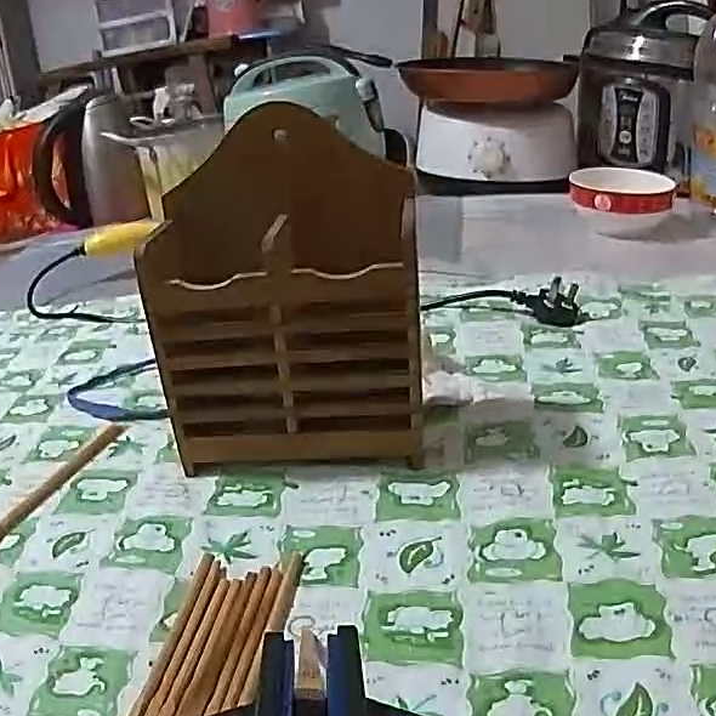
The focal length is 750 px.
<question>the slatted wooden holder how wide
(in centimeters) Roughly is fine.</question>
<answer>about 14 centimetres</answer>
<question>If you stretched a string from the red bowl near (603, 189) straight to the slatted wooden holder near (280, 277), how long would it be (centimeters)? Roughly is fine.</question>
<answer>about 49 centimetres</answer>
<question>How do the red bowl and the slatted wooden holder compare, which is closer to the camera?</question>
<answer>the slatted wooden holder</answer>
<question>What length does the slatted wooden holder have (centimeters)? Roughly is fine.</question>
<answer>about 20 centimetres</answer>
